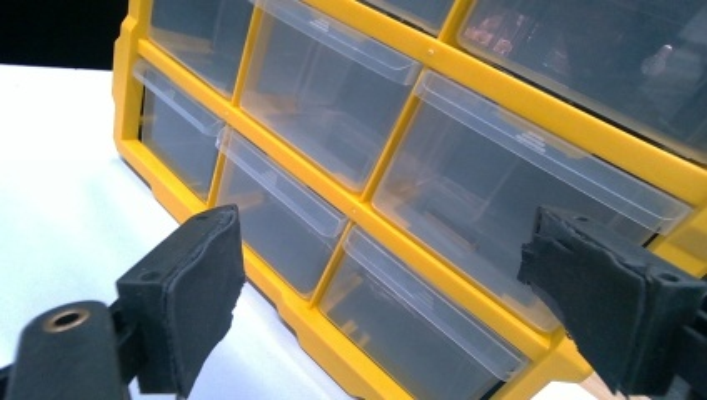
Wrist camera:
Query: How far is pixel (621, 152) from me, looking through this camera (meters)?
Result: Its depth is about 0.137 meters.
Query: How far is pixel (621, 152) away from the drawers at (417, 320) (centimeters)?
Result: My estimate is 13.2 centimeters.
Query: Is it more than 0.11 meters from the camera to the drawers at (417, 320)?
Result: Yep
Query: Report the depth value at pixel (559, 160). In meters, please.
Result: Pixel (559, 160) sits about 0.145 meters away.
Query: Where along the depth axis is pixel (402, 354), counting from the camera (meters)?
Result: Depth: 0.223 meters.
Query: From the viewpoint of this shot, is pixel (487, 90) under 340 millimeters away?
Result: Yep
